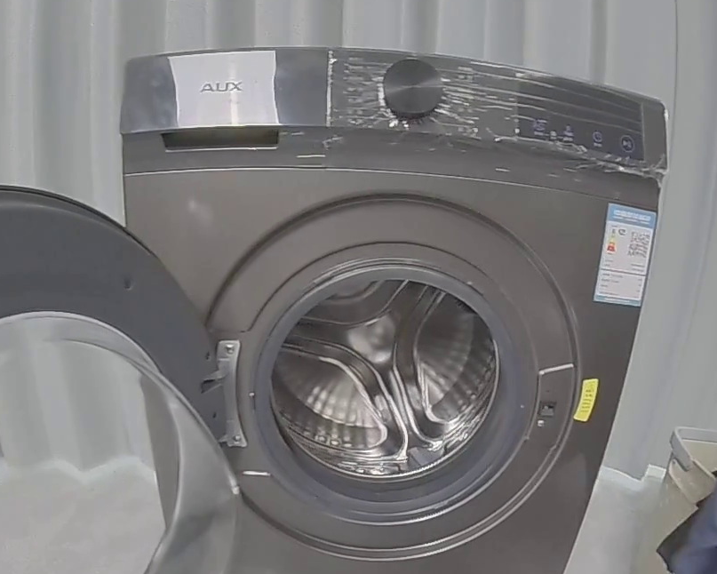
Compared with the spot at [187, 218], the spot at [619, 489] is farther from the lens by 695 mm.
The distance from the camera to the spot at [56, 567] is 279 mm.
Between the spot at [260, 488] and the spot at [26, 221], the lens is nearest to the spot at [26, 221].
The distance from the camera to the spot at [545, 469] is 544 mm.
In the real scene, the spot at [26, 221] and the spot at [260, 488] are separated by 425 mm, point to point.
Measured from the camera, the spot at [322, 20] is 980 mm away.
